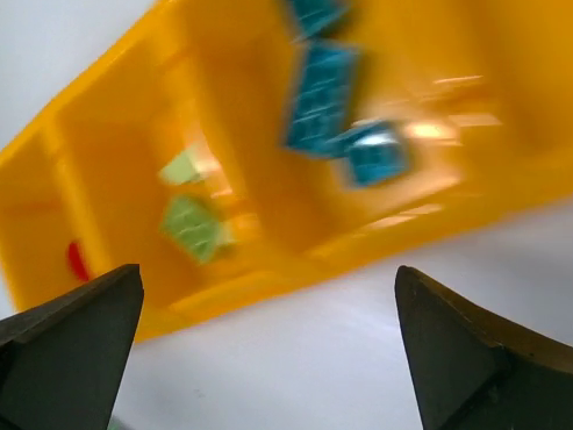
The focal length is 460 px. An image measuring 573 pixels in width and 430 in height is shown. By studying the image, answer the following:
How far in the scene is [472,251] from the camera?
0.848 feet

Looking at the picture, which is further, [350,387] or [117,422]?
[117,422]

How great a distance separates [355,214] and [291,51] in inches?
4.37

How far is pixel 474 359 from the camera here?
0.087 metres

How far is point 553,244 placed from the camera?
238 millimetres

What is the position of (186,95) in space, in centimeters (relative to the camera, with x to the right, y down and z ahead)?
(-5.4, -6.4, 24.5)

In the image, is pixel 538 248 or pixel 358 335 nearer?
pixel 538 248

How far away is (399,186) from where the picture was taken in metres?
0.269

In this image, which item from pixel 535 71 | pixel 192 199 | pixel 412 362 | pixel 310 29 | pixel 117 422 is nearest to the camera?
pixel 412 362

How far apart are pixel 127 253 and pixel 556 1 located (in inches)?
11.29

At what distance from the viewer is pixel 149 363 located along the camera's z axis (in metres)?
0.407

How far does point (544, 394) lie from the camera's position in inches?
2.50

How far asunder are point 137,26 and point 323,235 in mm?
163

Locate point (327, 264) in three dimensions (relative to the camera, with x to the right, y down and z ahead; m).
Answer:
(0.023, 0.028, 0.260)

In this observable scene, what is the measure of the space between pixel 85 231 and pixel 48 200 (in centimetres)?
13.6

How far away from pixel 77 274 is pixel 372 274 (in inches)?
9.87

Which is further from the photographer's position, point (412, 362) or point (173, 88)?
point (173, 88)

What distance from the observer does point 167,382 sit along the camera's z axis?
39.8cm

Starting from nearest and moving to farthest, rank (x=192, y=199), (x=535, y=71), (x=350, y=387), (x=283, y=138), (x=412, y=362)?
1. (x=412, y=362)
2. (x=535, y=71)
3. (x=283, y=138)
4. (x=350, y=387)
5. (x=192, y=199)

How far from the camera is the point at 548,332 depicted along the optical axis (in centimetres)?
24.5

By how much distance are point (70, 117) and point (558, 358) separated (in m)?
0.316

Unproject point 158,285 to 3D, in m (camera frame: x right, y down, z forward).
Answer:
(-0.090, 0.049, 0.320)

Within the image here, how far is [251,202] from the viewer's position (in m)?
0.237
